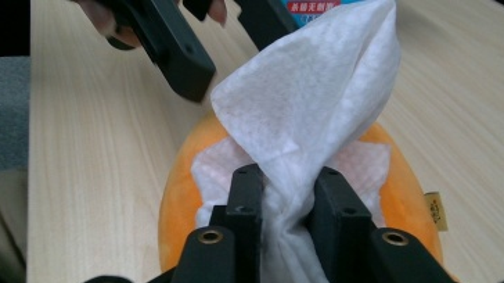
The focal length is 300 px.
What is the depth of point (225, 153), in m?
0.107
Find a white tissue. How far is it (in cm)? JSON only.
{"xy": [298, 101], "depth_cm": 9.6}
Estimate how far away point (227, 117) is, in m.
0.103
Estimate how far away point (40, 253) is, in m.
0.181
